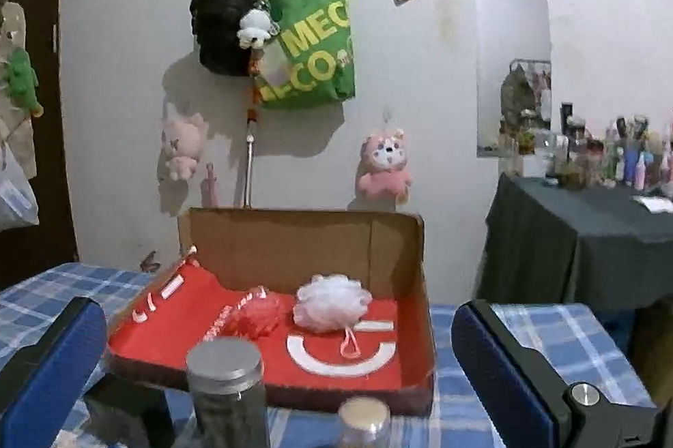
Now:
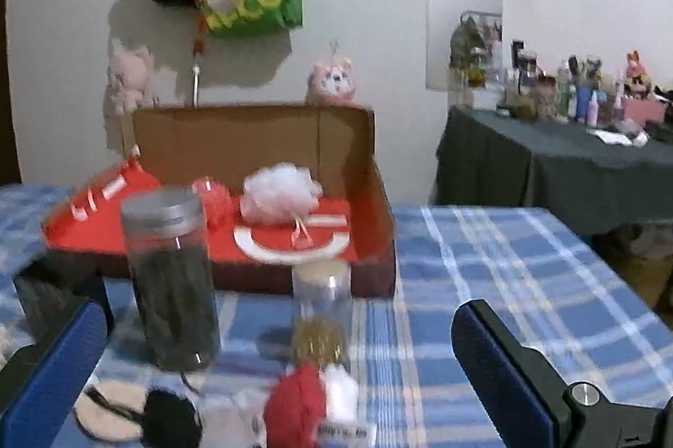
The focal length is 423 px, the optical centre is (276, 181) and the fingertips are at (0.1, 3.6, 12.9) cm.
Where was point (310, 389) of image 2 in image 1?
out of view
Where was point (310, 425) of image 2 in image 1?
out of view
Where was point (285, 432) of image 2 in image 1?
out of view
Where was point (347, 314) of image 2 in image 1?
[384, 442]
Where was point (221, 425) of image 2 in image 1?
out of view
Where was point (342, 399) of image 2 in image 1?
out of view
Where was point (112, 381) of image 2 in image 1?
out of view
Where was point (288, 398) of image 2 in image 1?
out of view
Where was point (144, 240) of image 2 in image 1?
[209, 394]
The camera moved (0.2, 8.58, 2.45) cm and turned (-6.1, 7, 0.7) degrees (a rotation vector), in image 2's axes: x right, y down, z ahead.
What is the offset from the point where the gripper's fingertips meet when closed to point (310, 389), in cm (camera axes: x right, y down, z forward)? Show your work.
Match in image 1: out of view, so can't triangulate
Estimated depth ≈ 22.3 cm
Right of the camera ≈ 2.0 cm
Down from the camera ≈ 12.1 cm
Offset = (right, down, depth) - fingertips = (2.0, 12.1, 22.3) - (0.1, 3.6, 12.9) = (1.9, 8.5, 9.4) cm
Between the fingers? no
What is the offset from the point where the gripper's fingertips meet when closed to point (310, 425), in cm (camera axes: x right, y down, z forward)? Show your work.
Match in image 1: out of view, so can't triangulate
Estimated depth ≈ 19.6 cm
Right of the camera ≈ 1.8 cm
Down from the camera ≈ 12.9 cm
Offset = (right, down, depth) - fingertips = (1.8, 12.9, 19.6) - (0.1, 3.6, 12.9) = (1.7, 9.3, 6.7) cm
Between the fingers? no
